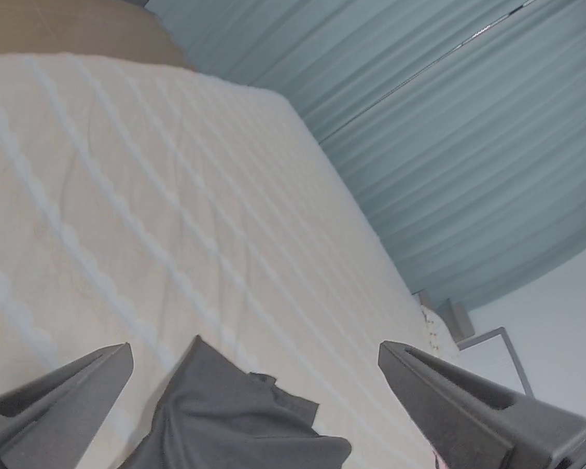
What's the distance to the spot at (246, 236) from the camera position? Approximately 43.7cm.
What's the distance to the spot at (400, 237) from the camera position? Approximately 180.2cm.
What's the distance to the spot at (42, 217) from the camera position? Approximately 17.7cm.
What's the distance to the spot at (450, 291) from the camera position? Approximately 190.6cm.
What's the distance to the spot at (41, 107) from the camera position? Approximately 19.9cm.
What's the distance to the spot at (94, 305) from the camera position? Approximately 19.2cm.
